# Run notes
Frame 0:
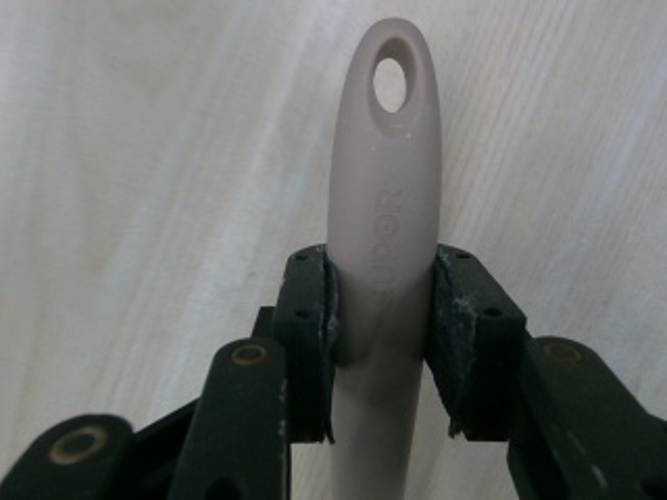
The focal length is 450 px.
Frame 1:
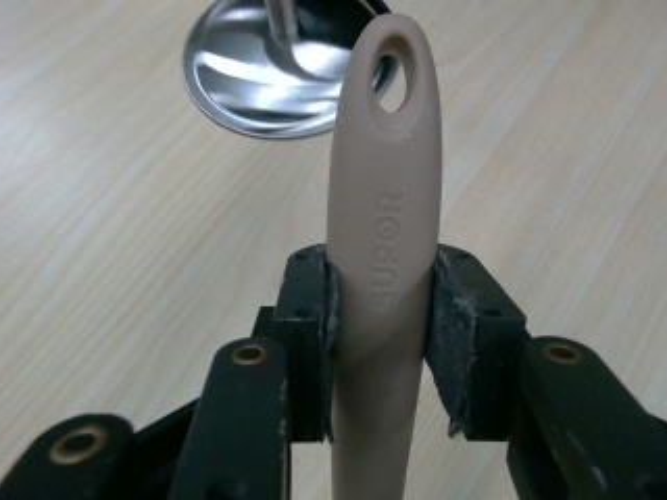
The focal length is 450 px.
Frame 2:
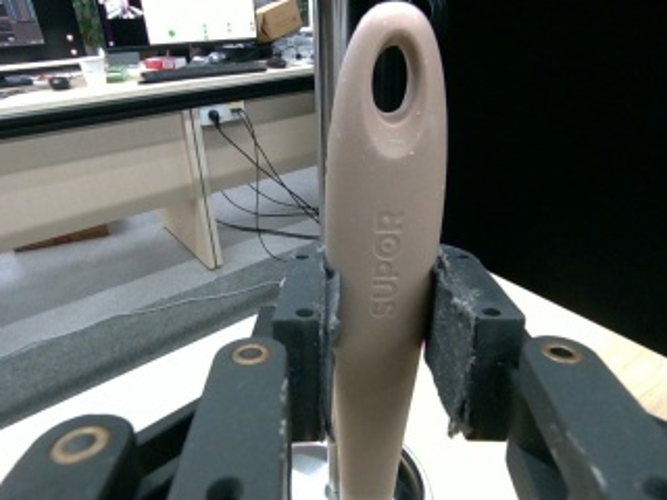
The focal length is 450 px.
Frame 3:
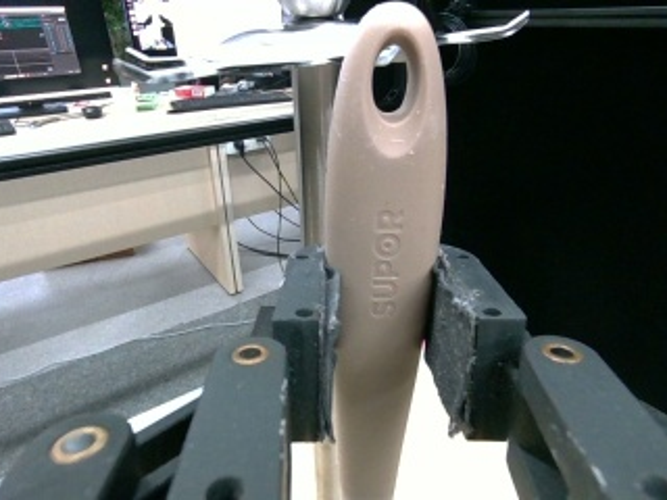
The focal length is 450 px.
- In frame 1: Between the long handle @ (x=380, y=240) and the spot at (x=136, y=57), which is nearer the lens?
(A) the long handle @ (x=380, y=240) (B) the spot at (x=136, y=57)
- A
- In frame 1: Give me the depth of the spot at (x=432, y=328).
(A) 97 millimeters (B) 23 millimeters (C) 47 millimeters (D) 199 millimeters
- A
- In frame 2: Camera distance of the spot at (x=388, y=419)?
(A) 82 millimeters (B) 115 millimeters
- B
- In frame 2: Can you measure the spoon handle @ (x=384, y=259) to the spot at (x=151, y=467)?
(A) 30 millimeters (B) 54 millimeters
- B
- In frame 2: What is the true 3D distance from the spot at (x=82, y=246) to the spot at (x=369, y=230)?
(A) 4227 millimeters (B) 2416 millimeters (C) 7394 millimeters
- B
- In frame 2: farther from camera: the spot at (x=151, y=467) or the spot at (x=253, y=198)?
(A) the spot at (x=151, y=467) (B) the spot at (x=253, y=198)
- B
